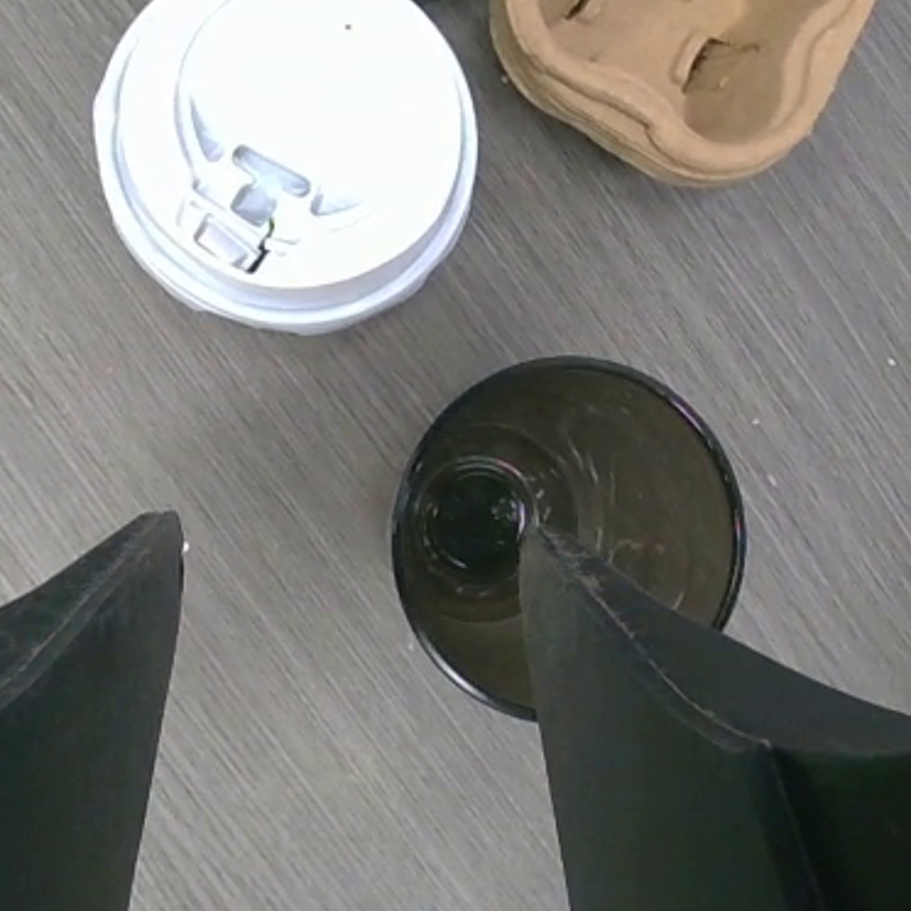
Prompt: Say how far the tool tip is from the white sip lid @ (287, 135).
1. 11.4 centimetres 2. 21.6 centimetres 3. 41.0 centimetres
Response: 1

